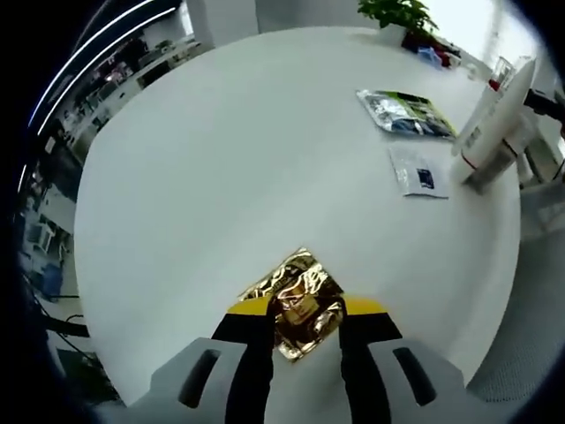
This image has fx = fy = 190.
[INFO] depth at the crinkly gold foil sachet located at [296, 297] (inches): 4.9
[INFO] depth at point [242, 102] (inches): 9.2
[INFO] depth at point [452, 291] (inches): 4.6
